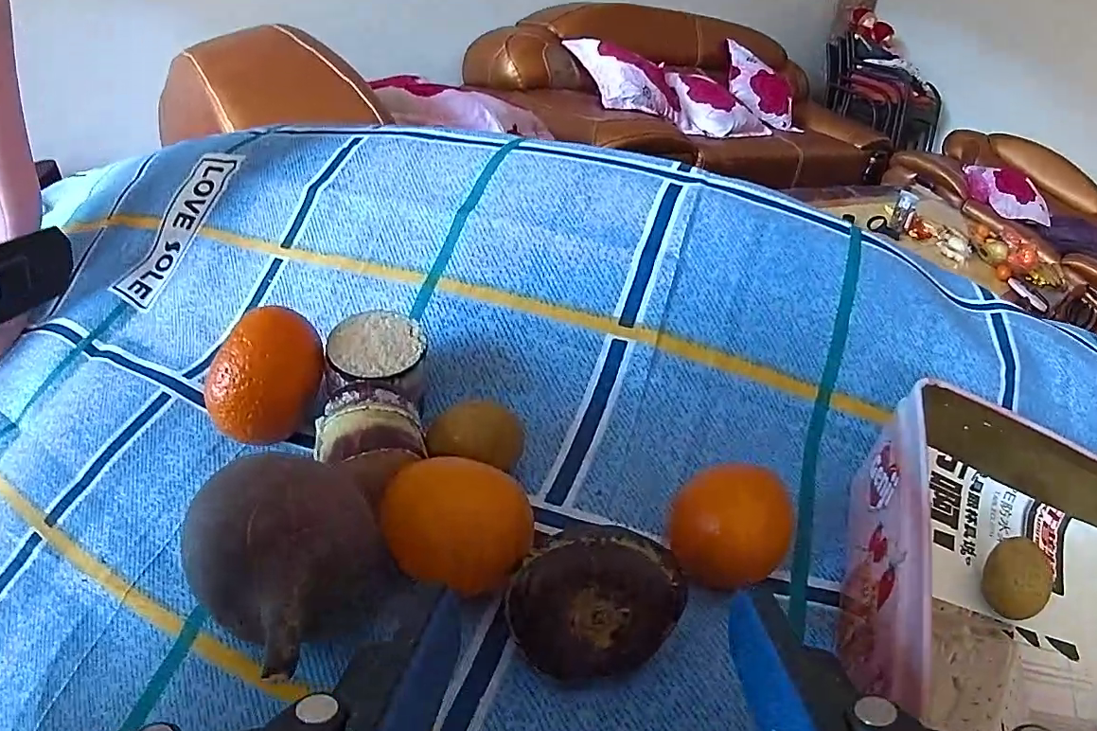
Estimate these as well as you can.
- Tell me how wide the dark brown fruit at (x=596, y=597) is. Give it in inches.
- 1.5 inches or so.
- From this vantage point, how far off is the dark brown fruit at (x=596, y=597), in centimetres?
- Somewhere near 12.9 centimetres.
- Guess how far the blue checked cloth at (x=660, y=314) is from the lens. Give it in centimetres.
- That's 21.1 centimetres.
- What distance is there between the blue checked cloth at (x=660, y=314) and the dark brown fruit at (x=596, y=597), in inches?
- Looks like 4.7 inches.
